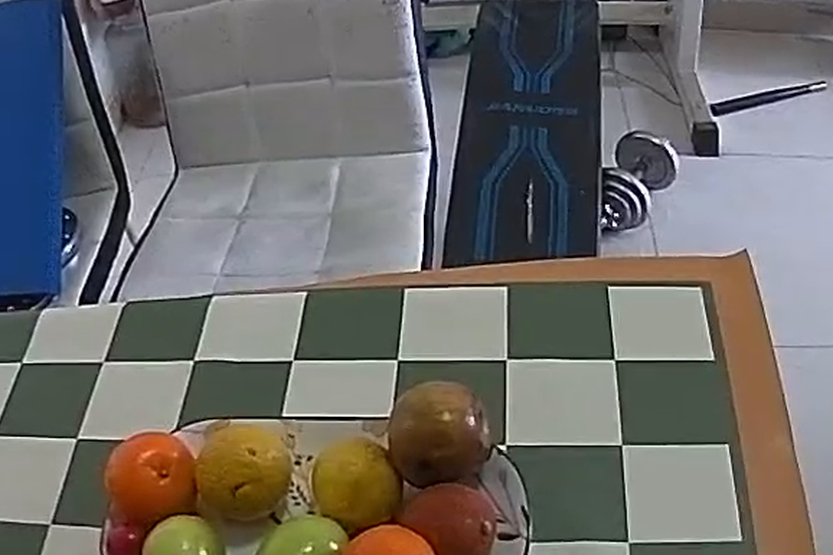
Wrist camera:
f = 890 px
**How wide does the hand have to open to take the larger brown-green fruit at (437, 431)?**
63 mm

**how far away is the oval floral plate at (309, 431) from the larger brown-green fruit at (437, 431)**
113 mm

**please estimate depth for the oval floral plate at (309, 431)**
602 mm

